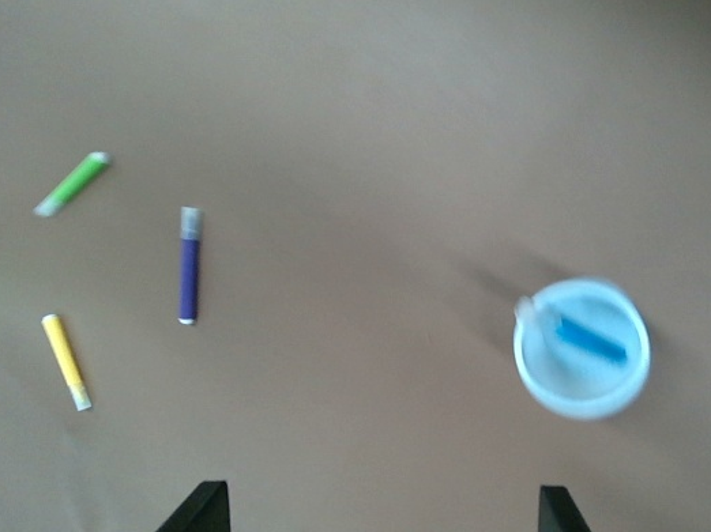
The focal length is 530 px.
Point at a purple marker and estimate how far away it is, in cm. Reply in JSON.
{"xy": [192, 215], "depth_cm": 58.5}
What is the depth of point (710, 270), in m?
0.411
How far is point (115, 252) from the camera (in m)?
0.641
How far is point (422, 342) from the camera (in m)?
0.508
